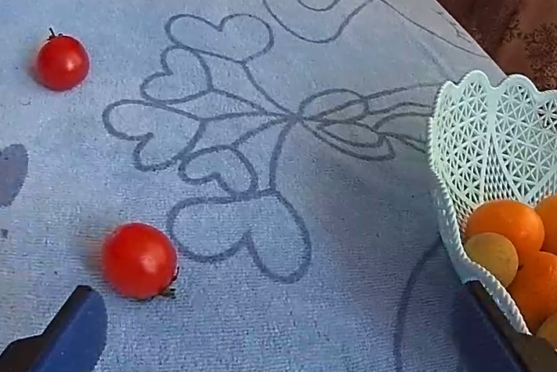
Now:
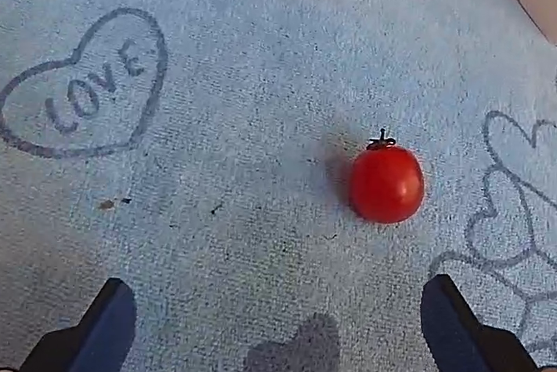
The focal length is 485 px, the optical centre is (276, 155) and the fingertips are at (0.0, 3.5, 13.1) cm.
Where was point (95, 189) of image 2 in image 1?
out of view
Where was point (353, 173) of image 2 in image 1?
[36, 65]
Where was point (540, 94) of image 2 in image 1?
out of view
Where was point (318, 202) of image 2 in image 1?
[20, 88]
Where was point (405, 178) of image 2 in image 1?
[70, 58]
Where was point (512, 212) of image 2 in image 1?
[189, 70]
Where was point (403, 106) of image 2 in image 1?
[93, 25]
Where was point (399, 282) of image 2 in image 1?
[78, 121]
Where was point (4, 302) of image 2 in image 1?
out of view
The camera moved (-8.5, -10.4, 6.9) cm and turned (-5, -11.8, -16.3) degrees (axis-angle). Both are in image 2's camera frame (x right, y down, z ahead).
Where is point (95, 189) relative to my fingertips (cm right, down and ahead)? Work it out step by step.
In image 1: out of view, so can't triangulate
Estimated depth ≈ 15.1 cm
Right of the camera ≈ -6.0 cm
Down from the camera ≈ 1.1 cm
Offset = (right, down, depth) - fingertips = (-6.0, 1.1, 15.1) - (0.0, 3.5, 13.1) = (-6.0, -2.4, 2.0) cm
Between the fingers? no
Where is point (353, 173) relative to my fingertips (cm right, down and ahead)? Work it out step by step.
In image 1: (36, 65)
Lens distortion: too large to triangulate
Estimated depth ≈ 17.7 cm
Right of the camera = (x - centre x) × depth / focal length = (353 - 276) × 17.7 / 485 = 2.8 cm
Down from the camera = (y - centre y) × depth / focal length = (173 - 155) × 17.7 / 485 = 0.7 cm
Offset = (right, down, depth) - fingertips = (2.8, 0.7, 17.7) - (0.0, 3.5, 13.1) = (2.8, -2.8, 4.6) cm
Between the fingers? no
